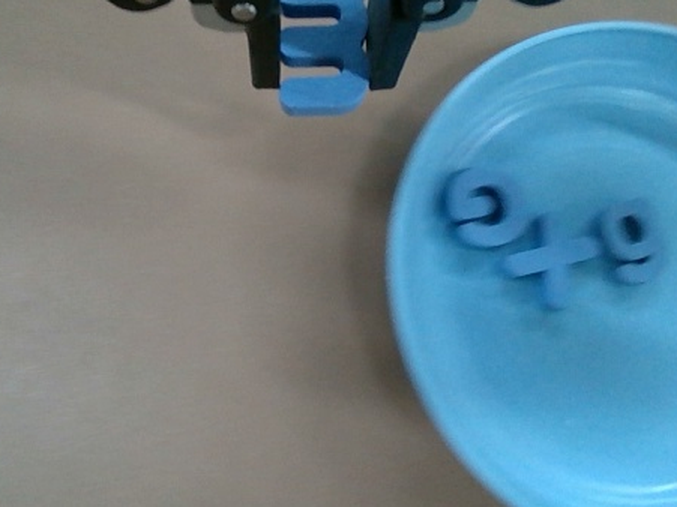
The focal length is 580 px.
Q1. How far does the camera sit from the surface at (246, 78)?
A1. around 9.3 inches

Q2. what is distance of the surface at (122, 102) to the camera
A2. around 8.8 inches

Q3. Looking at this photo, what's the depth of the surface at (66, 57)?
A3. around 8.8 inches

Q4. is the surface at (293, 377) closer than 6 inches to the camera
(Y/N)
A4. N

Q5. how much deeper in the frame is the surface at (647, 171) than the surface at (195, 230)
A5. around 1.4 inches

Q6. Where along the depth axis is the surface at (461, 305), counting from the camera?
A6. around 8.9 inches

